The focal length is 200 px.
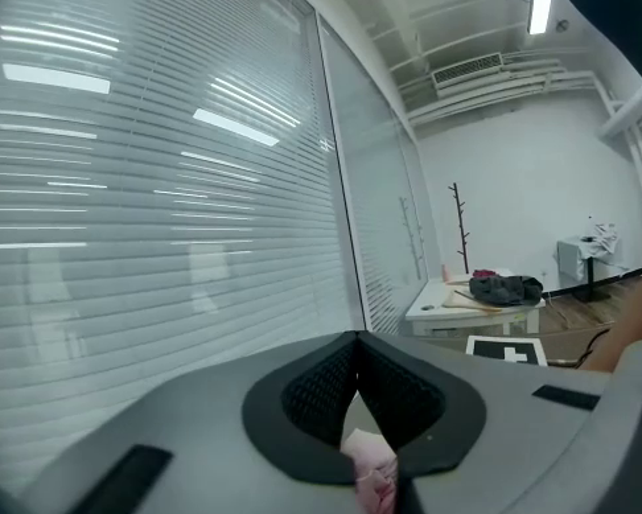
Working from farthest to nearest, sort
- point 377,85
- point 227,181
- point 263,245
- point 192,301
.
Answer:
point 377,85, point 263,245, point 227,181, point 192,301

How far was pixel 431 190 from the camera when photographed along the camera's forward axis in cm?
226.0

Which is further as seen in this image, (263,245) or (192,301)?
(263,245)

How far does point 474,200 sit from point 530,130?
1374 millimetres

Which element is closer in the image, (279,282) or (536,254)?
(279,282)

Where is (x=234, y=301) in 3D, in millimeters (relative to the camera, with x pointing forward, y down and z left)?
(338, 78, 149)

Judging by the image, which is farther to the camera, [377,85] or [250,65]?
[377,85]

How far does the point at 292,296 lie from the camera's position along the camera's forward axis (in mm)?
436

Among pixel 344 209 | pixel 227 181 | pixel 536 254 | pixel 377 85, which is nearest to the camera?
pixel 227 181

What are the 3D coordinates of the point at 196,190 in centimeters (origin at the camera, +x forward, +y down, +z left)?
(29.9, -10.3, 20.8)

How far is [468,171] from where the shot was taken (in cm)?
199.9

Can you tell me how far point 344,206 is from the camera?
612 mm

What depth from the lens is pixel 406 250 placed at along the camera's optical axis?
1069 mm

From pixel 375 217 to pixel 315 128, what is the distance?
1.390ft

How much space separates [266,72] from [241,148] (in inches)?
10.95

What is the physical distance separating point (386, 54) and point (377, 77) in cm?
110.6

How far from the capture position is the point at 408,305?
97.2 centimetres

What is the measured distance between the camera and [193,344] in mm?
276

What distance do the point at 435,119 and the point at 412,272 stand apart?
2.29 meters

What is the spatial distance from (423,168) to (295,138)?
2480mm

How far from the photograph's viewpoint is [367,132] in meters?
0.87

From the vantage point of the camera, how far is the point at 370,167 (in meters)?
0.83

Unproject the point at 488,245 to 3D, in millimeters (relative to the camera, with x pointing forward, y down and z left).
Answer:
(1964, -101, -2070)
